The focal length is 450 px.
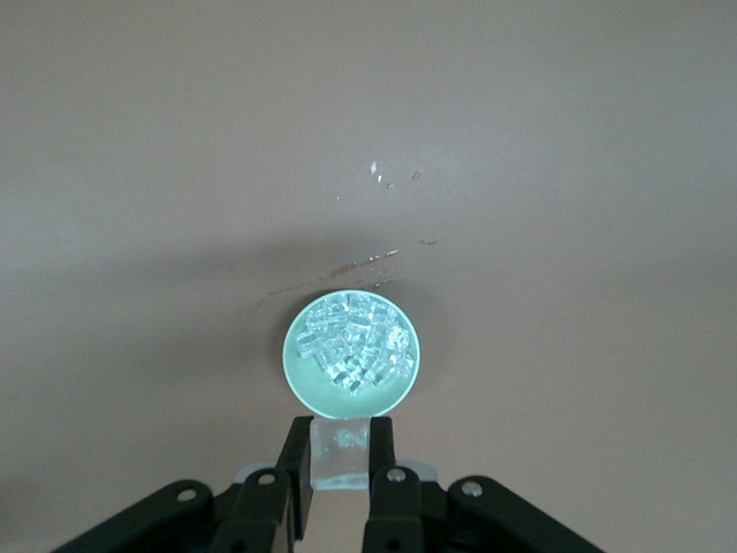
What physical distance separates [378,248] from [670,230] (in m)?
0.323

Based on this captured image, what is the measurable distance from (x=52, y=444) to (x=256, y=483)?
508mm

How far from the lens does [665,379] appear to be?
1.679 feet

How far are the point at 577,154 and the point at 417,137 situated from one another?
171mm

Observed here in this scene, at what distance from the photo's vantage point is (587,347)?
0.500 metres

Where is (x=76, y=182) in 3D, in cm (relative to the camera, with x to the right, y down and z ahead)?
(-29.7, -9.7, 44.6)

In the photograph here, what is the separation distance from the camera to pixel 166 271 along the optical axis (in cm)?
46.4

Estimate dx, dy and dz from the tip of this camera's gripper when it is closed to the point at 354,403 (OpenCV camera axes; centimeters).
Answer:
(-0.7, 7.0, 29.6)

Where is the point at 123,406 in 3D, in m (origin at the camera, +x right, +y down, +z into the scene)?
(-0.270, 0.140, 0.483)

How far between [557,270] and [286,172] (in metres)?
0.309

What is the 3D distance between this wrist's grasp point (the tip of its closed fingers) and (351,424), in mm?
7

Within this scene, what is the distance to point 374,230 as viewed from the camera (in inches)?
18.46

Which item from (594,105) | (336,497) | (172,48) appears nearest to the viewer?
(172,48)

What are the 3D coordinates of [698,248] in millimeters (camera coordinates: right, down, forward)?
(363, -33, 490)

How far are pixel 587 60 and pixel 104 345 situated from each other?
58.7 centimetres

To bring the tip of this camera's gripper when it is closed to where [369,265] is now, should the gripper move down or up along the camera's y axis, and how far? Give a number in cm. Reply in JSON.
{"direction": "up", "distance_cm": 7.3}

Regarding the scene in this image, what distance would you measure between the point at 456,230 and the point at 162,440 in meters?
0.396

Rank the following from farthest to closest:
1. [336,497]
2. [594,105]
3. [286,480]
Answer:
[336,497] → [594,105] → [286,480]

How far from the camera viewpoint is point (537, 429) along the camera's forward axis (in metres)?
0.513

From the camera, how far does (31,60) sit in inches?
16.80

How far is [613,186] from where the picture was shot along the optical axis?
1.556 feet

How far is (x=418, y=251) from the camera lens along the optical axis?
47.5 centimetres

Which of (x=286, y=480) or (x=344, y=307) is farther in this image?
(x=344, y=307)

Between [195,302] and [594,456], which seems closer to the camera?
[195,302]

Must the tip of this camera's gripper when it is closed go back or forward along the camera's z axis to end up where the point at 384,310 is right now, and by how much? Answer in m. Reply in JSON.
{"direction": "forward", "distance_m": 0.278}

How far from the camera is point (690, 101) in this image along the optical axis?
46.5 cm

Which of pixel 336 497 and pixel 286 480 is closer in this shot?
pixel 286 480
